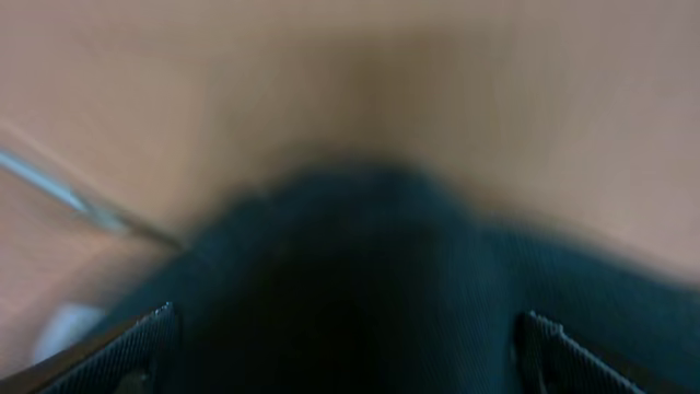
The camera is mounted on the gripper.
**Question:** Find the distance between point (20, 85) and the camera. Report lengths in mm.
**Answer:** 188 mm

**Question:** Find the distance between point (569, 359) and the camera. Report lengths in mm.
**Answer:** 75 mm

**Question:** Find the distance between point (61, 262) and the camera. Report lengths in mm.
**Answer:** 357 mm

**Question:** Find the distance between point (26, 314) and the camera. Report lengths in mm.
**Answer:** 330 mm

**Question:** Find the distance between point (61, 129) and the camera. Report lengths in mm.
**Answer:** 219 mm

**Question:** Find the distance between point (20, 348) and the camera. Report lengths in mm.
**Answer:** 313 mm

